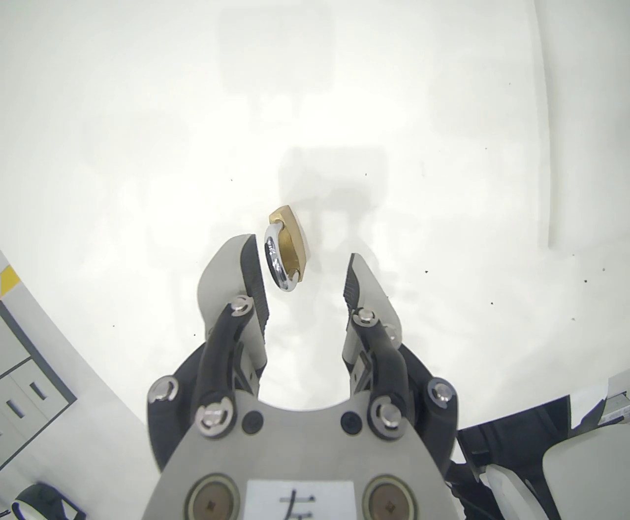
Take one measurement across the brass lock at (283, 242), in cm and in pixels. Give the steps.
True size ≈ 4.8 cm
Endpoints: (277, 209), (293, 289)
Size in pixels = √((293 - 277)² + (289 - 209)²) = 82 px
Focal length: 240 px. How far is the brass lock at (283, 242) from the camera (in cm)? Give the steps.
Distance from the camera = focal length · true size / size in pixels = 240 · 4.8 / 82 = 14.0 cm
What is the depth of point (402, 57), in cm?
12.8
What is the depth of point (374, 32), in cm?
12.6
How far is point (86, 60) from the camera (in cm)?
14.3
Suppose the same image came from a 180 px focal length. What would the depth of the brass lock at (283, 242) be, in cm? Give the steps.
Distance from the camera = focal length · true size / size in pixels = 180 · 4.8 / 82 = 10.5 cm
